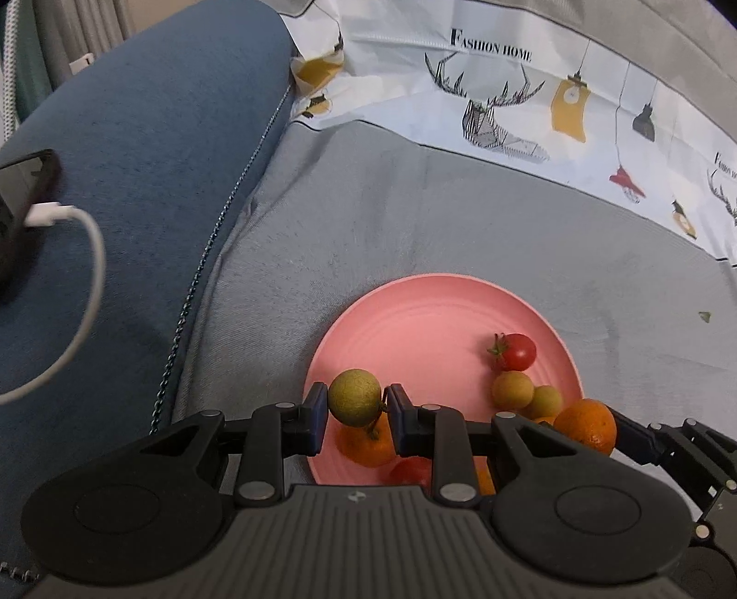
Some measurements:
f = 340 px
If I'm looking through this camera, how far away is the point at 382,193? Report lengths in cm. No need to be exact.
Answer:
Close to 31cm.
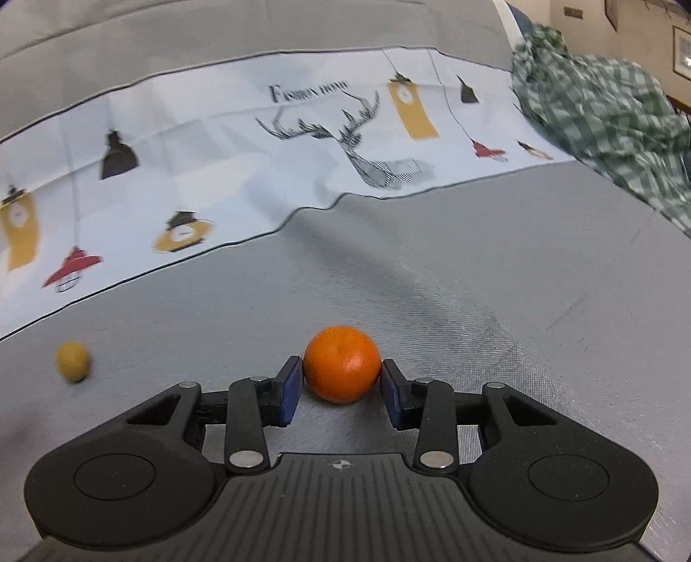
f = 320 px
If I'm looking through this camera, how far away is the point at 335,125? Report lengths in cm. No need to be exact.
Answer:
Close to 42cm.
